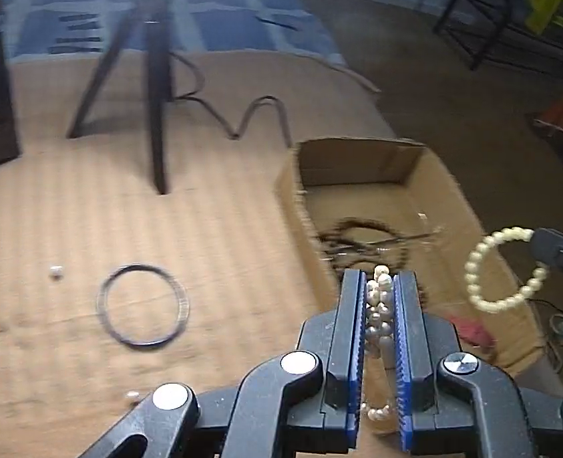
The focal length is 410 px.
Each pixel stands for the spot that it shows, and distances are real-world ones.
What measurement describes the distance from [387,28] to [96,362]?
1716 millimetres

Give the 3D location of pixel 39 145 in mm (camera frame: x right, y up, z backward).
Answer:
(-252, 73, -363)

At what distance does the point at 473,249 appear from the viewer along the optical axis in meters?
0.379

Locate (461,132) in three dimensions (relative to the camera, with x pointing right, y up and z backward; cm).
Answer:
(59.2, 31.6, -124.2)

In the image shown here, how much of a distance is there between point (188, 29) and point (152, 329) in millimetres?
464

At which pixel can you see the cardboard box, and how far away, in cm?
(358, 158), 41.2 cm

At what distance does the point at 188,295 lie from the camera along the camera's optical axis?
1.070 feet

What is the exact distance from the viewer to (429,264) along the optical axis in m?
0.403

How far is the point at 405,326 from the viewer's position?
0.094 m

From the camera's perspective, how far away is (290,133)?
47.5cm

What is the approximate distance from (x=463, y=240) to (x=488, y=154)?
98.6cm

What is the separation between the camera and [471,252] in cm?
38.2

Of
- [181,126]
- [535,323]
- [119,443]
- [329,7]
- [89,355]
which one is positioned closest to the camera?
[119,443]

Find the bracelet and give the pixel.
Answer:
(499, 271)

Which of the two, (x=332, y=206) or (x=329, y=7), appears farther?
(x=329, y=7)

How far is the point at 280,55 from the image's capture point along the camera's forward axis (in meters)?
0.567

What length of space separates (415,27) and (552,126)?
0.799 metres

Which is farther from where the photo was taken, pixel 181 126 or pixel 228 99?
pixel 228 99

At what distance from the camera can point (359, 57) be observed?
1.343m

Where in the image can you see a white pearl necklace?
(379, 325)
